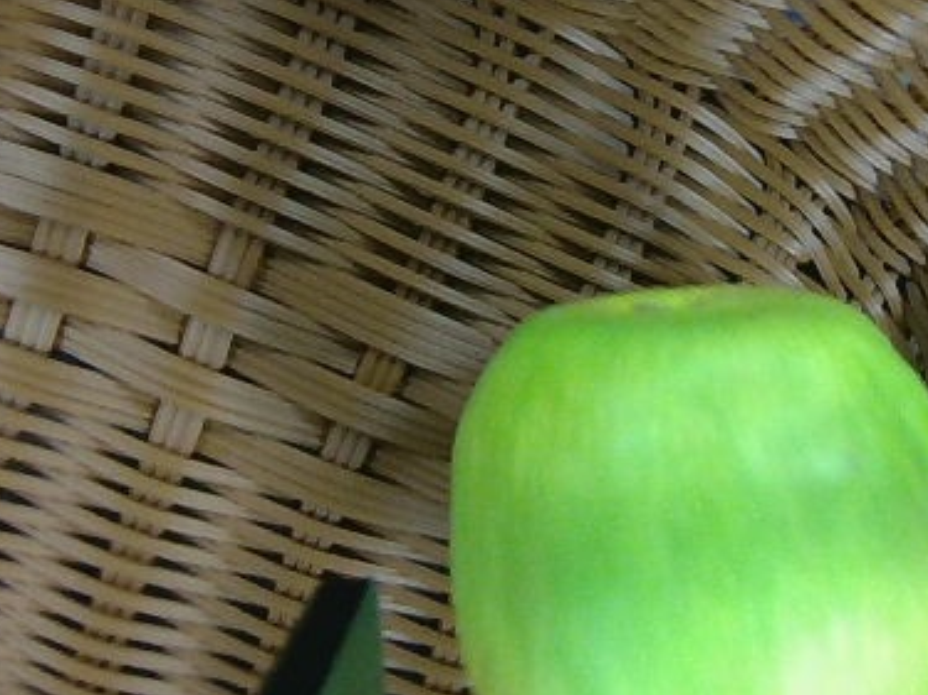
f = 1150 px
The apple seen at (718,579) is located 0.2 in from the end effector's fingertips.
